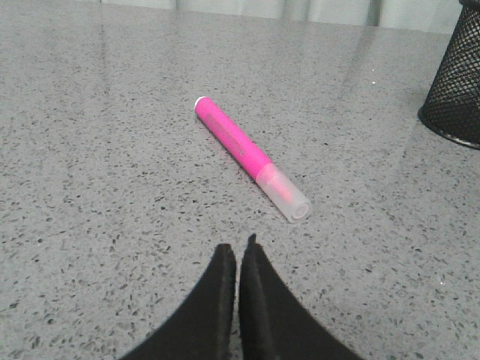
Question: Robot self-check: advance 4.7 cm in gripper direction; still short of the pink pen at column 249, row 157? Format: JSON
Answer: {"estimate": true}

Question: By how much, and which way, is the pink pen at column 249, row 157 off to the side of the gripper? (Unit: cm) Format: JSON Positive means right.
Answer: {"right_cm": 0.8}

